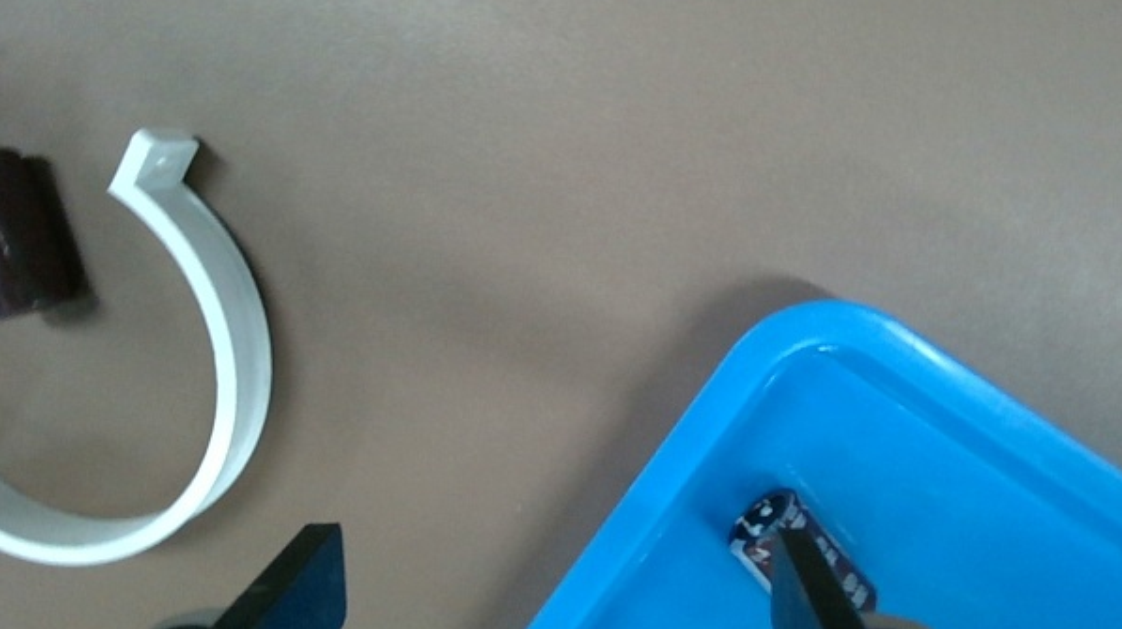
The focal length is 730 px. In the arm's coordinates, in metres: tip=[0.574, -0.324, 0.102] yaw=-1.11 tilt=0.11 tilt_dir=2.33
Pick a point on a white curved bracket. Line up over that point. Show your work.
White curved bracket: at (36, 532)
Spot straight below the gripper: (607, 423)
Gap right in the picture ≈ -0.231 m
Gap up in the picture ≈ -0.045 m
Picture right, in the arm's axes = (cos(yaw), sin(yaw)) = (cos(-1.11), sin(-1.11)) = (0.445, -0.896)
Picture up, in the arm's axes = (-sin(yaw), cos(yaw)) = (0.896, 0.445)
Move = gap right * picture right + gap up * picture up = -0.231 * (0.445, -0.896) + (-0.045) * (0.896, 0.445) = (-0.143, 0.187) m
New position = tip + move = (0.574, -0.324) + (-0.143, 0.187) = (0.431, -0.137) m
Distance to move = sqrt((-0.143)^2 + 0.187^2) = 0.235 m
Lined up already (within 0.02 m)? 0.235 >= 0.02, so no
